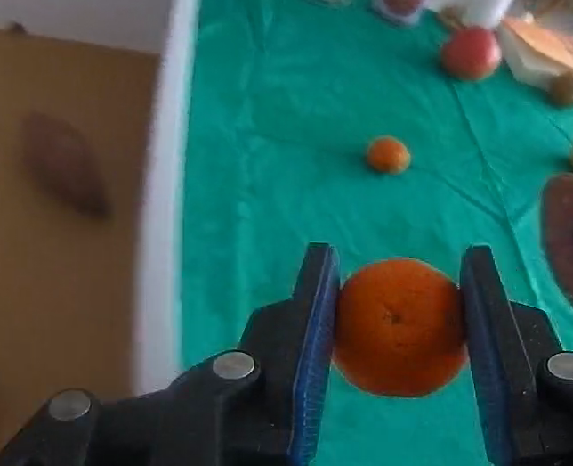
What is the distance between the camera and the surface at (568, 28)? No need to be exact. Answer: 217 cm.
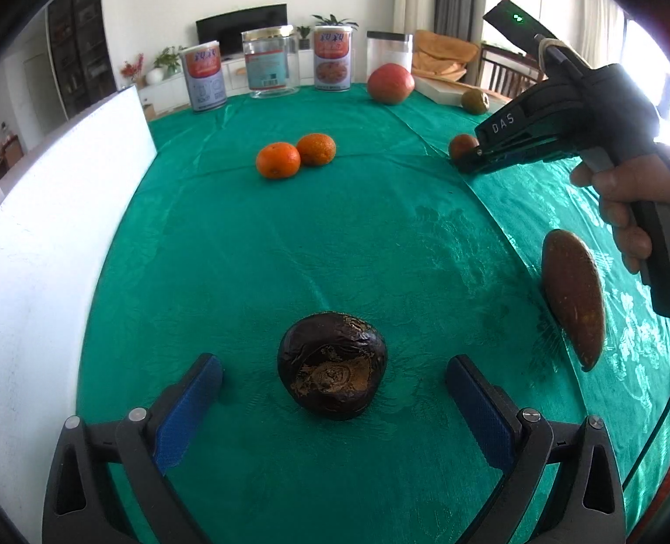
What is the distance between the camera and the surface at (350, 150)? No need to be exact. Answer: 23 cm.
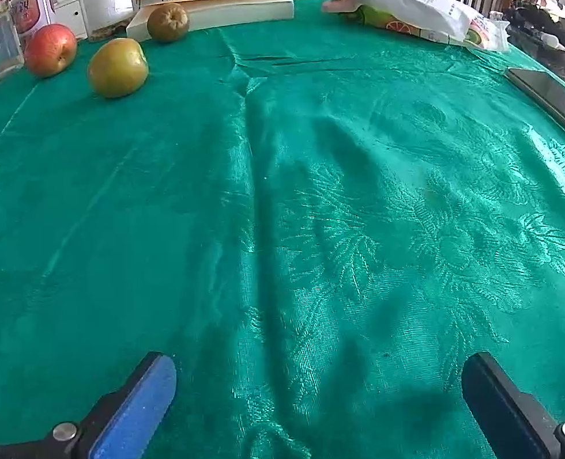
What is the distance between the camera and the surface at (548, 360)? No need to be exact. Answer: 11 cm.
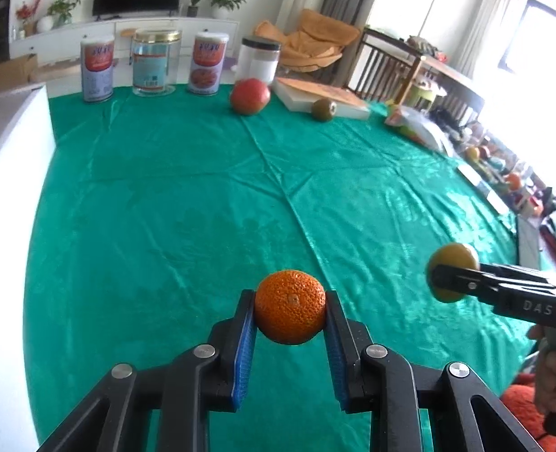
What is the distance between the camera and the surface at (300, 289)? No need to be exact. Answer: 11 cm.
